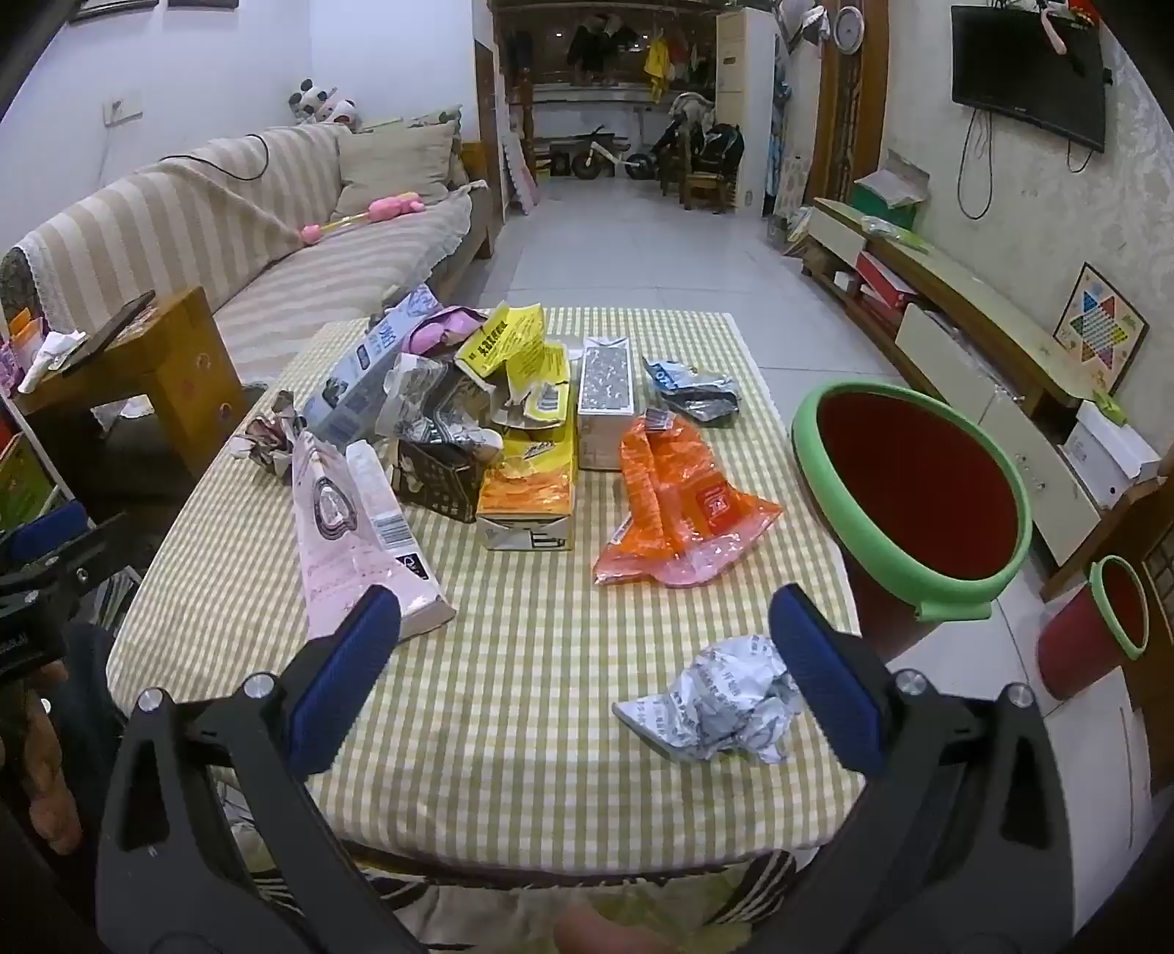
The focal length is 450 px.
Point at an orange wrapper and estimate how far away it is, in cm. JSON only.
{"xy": [675, 499], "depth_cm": 26.8}
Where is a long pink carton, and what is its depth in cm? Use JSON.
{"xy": [345, 543], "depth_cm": 22.7}
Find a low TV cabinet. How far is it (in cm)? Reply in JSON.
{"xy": [954, 323], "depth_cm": 100.9}
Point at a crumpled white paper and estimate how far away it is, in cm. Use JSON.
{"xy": [723, 697], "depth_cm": 16.0}
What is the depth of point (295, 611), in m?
0.24
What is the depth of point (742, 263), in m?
1.98
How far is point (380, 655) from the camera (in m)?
0.09
